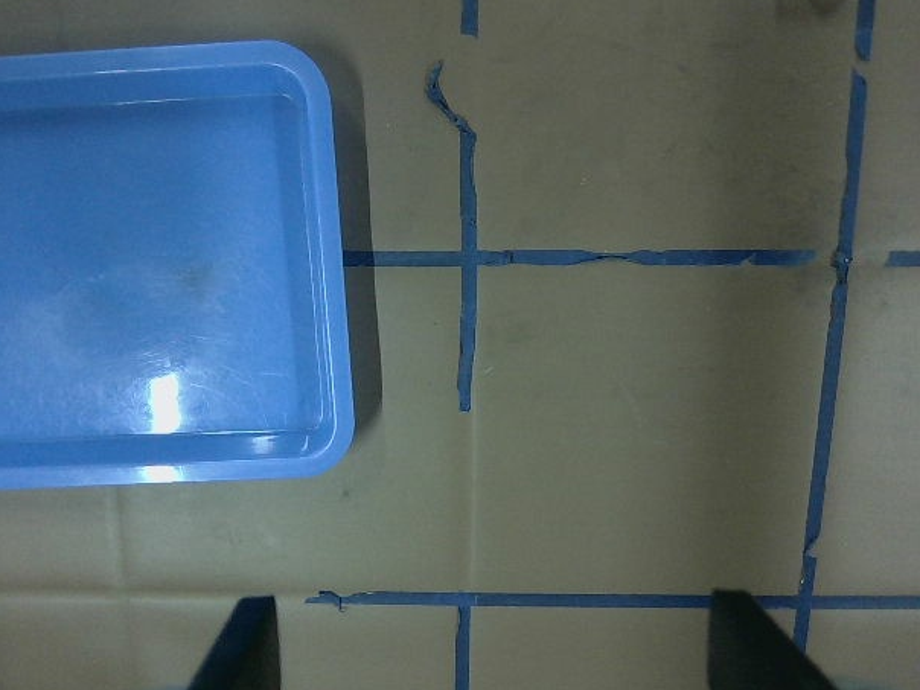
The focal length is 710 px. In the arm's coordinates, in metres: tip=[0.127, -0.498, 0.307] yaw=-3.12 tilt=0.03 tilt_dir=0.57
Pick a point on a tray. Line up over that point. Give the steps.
Tray: pixel (148, 306)
Spot straight below the gripper: (468, 380)
Error right in the picture ≈ -0.209 m
Error up in the picture ≈ 0.055 m
Picture right, in the arm's axes = (cos(yaw), sin(yaw)) = (cos(-3.12), sin(-3.12)) = (-1.000, -0.022)
Picture up, in the arm's axes = (-sin(yaw), cos(yaw)) = (0.022, -1.000)
Move = error right · picture right + error up · picture up = -0.209 · (-1.000, -0.022) + 0.055 · (0.022, -1.000) = (0.210, -0.050) m
Target = tip + move = (0.127, -0.498) + (0.210, -0.050) = (0.337, -0.548) m
Length of the move = √(0.210² + (-0.050)²) = 0.216 m
Lined up to begin with (within 0.02 m)? 0.216 ≥ 0.02, so no
